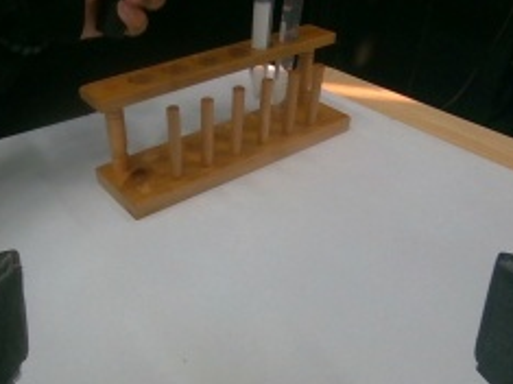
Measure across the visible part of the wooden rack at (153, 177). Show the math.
Physical size ≈ 10.5 cm
Edges: (201, 52), (235, 177)
Apparent size = √((235 − 201)² + (177 − 52)²) = 130 px
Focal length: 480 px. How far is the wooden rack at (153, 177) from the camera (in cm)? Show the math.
Distance = focal length × physical size / apparent size = 480 × 10.5 / 130 = 38.8 cm
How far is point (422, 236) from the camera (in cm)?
34.0
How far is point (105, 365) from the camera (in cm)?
26.4
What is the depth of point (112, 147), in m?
0.376
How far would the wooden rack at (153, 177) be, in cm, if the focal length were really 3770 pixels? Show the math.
Distance = focal length × physical size / apparent size = 3770 × 10.5 / 130 = 304.5 cm
